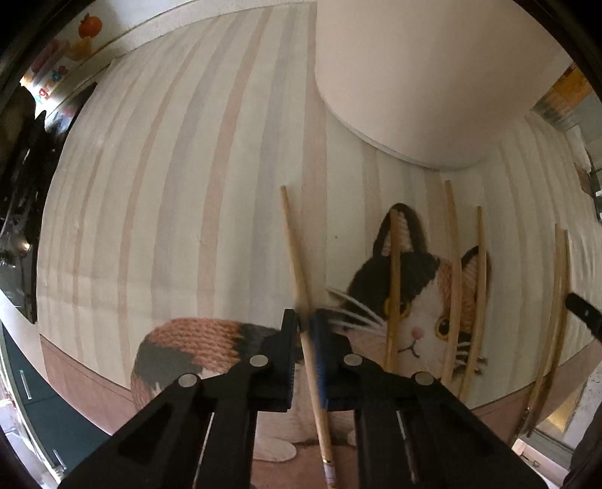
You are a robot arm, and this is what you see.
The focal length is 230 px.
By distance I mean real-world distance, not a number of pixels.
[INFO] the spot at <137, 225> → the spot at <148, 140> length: 7.9 cm.
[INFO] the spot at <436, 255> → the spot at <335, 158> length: 8.9 cm.
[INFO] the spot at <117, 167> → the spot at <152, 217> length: 8.1 cm.
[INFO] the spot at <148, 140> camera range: 14.9 cm.
